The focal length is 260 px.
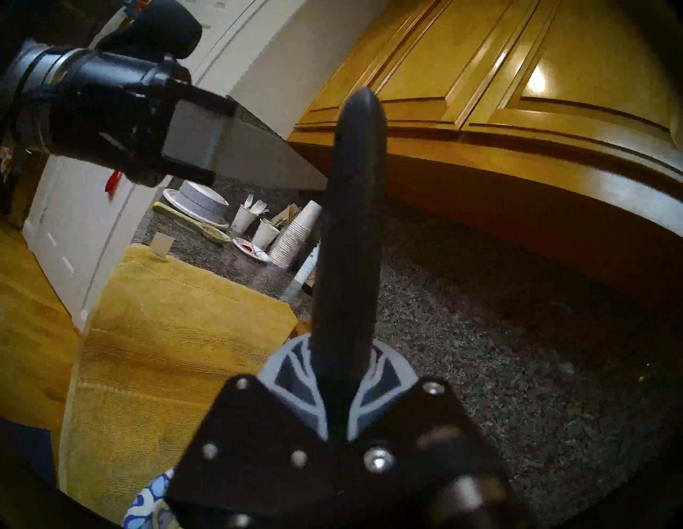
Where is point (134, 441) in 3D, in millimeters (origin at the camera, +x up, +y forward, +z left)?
(-147, 172, 166)

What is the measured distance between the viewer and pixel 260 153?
4.57 inches

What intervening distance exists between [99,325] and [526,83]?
0.710m

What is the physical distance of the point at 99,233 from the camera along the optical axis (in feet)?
3.454

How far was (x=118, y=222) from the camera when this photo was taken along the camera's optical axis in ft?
3.448

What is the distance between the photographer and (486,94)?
420mm

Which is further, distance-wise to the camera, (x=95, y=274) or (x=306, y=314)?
(x=95, y=274)

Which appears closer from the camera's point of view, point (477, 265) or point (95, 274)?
point (477, 265)

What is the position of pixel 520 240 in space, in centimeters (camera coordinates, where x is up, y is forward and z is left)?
(4.9, 53.6, -40.5)

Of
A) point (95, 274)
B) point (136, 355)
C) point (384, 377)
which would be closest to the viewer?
point (384, 377)

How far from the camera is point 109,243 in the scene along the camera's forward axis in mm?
1064

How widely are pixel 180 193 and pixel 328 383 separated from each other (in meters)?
0.981

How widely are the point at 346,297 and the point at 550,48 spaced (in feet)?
2.019

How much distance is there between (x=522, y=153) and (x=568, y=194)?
0.098 meters

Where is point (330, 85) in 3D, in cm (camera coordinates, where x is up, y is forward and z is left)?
(74.0, 102.2, 2.6)

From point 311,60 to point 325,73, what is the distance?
0.273 ft

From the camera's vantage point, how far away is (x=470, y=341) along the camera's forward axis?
564 millimetres

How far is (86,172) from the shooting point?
101.0 centimetres

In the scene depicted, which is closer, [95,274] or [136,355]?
[136,355]

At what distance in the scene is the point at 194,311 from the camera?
1.309ft

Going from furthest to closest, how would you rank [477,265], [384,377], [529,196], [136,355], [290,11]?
[290,11] > [477,265] > [529,196] > [136,355] > [384,377]

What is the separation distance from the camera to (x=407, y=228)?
828 mm

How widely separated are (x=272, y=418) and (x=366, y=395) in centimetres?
3.1
